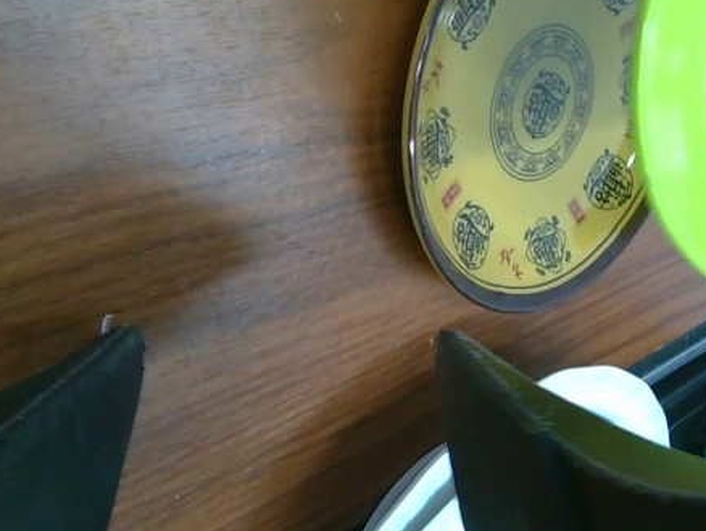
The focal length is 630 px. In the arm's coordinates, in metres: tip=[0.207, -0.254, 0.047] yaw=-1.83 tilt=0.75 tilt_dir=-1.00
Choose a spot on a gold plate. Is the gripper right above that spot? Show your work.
Gold plate: pixel (526, 194)
Going straight down, the gripper lands at: (221, 291)
Error right in the picture ≈ 0.121 m
Error up in the picture ≈ 0.015 m
Picture right, in the arm's axes = (cos(yaw), sin(yaw)) = (cos(-1.83), sin(-1.83)) = (-0.256, -0.967)
Picture up, in the arm's axes = (-sin(yaw), cos(yaw)) = (0.967, -0.256)
Move = error right × picture right + error up × picture up = 0.121 × (-0.256, -0.967) + 0.015 × (0.967, -0.256) = (-0.016, -0.121) m
Goal = tip + move = (0.207, -0.254) + (-0.016, -0.121) = (0.191, -0.375) m
Length of the move = √((-0.016)² + (-0.121)²) = 0.122 m
Lined up (within 0.02 m)? 0.122 ≥ 0.02, so no
